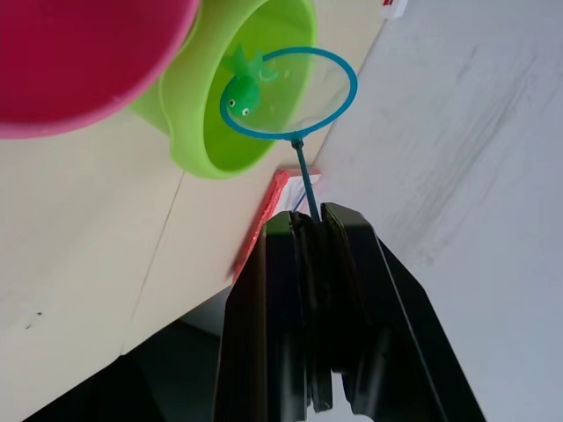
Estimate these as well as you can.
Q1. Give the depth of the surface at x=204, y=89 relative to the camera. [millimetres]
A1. 171 millimetres.

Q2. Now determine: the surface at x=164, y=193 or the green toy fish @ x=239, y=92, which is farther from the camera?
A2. The surface at x=164, y=193.

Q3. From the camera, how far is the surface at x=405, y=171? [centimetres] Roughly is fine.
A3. 65 centimetres.

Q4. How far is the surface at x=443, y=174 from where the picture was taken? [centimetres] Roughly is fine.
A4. 62 centimetres.

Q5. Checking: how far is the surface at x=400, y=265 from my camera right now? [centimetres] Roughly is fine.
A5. 7 centimetres.

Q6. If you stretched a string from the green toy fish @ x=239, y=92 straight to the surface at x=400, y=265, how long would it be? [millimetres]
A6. 137 millimetres.

